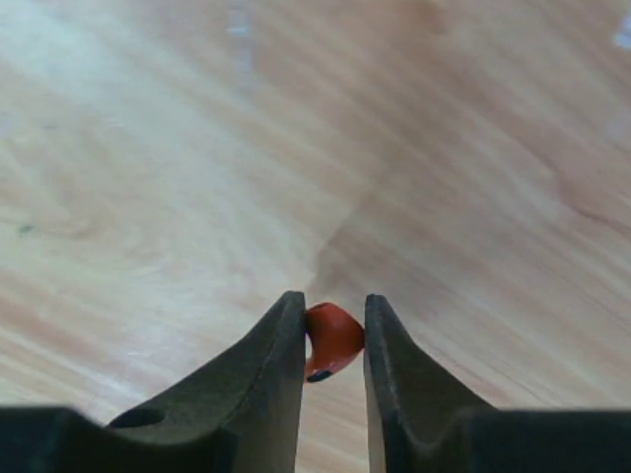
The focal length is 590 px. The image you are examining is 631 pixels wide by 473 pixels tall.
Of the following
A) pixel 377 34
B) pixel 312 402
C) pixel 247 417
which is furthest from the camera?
pixel 312 402

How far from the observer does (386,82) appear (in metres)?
0.133

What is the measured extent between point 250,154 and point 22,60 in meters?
0.054

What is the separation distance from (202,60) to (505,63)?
0.068 metres

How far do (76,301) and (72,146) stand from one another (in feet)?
0.159

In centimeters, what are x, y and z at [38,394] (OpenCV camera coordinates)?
(-8.7, 5.0, 19.4)

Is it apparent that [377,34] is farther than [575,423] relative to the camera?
Yes

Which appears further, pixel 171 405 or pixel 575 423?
pixel 171 405

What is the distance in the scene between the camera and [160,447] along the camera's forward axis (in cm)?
4.5

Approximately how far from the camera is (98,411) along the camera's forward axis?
197mm

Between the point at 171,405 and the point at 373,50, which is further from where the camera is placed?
the point at 373,50

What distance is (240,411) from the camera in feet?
0.260

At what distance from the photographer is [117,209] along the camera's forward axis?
0.511 ft

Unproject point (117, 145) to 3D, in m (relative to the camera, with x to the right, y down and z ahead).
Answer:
(-0.047, -0.022, 0.146)

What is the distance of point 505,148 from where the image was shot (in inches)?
5.50

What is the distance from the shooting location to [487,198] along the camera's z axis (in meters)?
0.147

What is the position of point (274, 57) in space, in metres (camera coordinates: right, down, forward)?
(-0.009, -0.040, 0.132)

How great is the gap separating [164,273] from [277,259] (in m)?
0.032

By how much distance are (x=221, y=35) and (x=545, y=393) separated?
142 millimetres

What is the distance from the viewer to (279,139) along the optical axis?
0.467 ft

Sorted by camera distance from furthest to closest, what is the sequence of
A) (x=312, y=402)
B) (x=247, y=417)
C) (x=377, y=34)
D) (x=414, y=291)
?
(x=312, y=402)
(x=414, y=291)
(x=377, y=34)
(x=247, y=417)

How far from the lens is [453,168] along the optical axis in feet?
0.471

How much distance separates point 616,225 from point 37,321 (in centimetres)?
16.4
